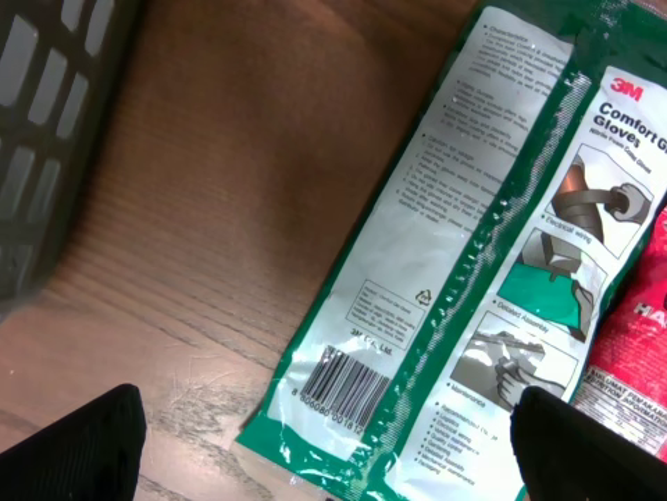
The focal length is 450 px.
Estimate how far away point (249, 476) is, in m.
0.233
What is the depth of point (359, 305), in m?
0.225
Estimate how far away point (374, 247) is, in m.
0.226
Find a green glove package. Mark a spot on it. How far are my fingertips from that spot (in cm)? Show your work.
Where the fingertips would meet: at (317, 415), depth ≈ 9.5 cm
Green glove package: at (582, 92), depth ≈ 22.2 cm
Ahead = object depth - fingertip depth = 22.2 - 9.5 = 12.7 cm
Right of the fingertips ≈ 13.0 cm
Down from the fingertips ≈ -11.4 cm
Distance = √(ahead² + right² + down²) = √(12.7² + 13.0² + (-11.4)²) = 21.5 cm
